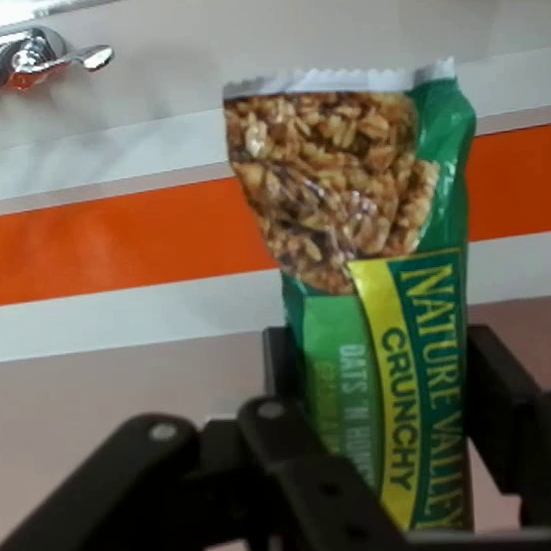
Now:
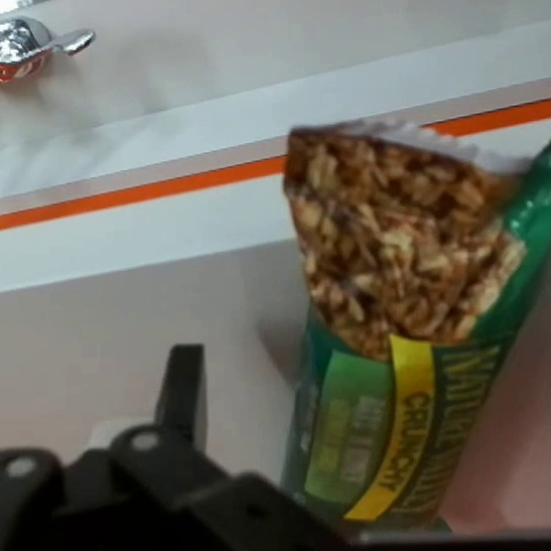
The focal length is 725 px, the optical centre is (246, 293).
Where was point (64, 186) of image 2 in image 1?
[76, 188]
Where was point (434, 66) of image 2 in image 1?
hidden
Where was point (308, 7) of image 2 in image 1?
[310, 27]
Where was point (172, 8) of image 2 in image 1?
[182, 23]
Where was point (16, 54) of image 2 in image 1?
[34, 63]
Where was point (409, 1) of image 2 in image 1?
[405, 26]
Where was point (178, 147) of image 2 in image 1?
[185, 155]
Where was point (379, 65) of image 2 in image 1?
hidden
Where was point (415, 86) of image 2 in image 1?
hidden
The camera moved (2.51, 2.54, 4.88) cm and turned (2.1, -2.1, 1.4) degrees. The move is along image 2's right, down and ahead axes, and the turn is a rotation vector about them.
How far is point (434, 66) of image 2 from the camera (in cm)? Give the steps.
In image 1: hidden, so can't triangulate
Depth ≈ 61.7 cm
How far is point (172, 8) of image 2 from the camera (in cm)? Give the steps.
In image 1: (182, 23)
Lens distortion: small
Without the rotation = (182, 23) rotated by (-2.1, 2.1, -1.4) degrees = (203, 55)
Parallax in y = 55 − 8 = 47 px
Pixels from centre = 55 − 293 = -238 px
Depth = (focal length × move down − pixels from centre × move ahead) / parallax = (725 × 2.54 − (-238) × 4.88) / 47 = (1841.5 − (-1161.44)) / 47 = 3002.94 / 47 = 63.9 cm
